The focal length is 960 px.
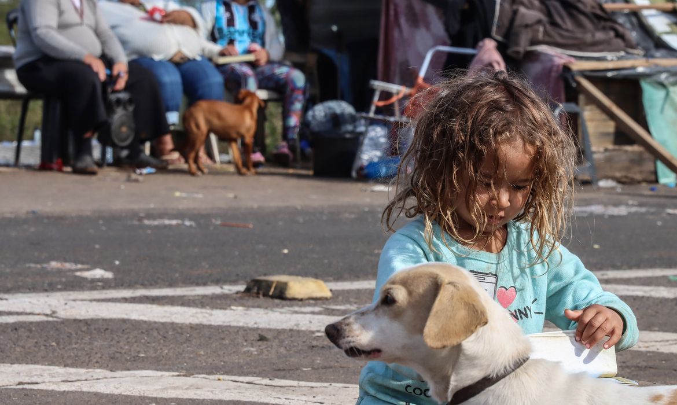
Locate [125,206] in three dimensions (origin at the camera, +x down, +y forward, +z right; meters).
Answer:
(0.03, 8.84, -1.96)

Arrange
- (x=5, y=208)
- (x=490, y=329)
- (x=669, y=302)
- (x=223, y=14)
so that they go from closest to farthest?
(x=490, y=329)
(x=669, y=302)
(x=5, y=208)
(x=223, y=14)

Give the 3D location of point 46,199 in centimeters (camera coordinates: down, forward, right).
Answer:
(-2, 898, -274)

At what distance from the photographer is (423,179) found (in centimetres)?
291

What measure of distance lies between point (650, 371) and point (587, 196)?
6.85m

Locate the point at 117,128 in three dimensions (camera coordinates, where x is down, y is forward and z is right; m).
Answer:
(-0.85, 10.97, -2.53)

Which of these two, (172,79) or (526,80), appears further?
(172,79)

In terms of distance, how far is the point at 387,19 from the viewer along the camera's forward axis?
13.4m

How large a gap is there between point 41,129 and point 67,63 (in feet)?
4.05

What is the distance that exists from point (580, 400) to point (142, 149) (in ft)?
33.2

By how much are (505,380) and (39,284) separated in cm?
384

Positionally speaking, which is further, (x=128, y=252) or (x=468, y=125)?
(x=128, y=252)

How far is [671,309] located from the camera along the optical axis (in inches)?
208

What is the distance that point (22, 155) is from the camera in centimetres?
1587

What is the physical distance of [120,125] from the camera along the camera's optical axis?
1098 cm

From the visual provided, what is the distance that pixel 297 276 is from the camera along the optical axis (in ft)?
19.0

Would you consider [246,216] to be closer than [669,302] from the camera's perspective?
No

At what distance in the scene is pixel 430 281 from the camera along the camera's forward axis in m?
2.36

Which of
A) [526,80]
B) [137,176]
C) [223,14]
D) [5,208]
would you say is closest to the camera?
[526,80]

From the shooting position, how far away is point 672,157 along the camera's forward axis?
1154 cm

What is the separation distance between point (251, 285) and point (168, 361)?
1384 millimetres

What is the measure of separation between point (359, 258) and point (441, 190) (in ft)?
12.4

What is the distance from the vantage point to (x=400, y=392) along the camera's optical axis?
274 cm
